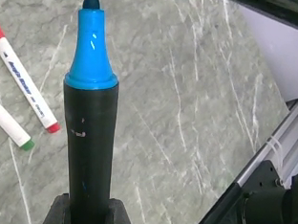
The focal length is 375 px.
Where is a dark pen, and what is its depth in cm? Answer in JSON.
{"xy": [91, 146], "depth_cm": 11.0}
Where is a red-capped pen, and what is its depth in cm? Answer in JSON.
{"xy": [16, 69], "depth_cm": 32.7}
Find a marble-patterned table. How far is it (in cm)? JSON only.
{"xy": [188, 121], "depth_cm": 46.5}
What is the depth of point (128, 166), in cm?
39.4
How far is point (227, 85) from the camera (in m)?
0.534
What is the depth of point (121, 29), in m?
0.427
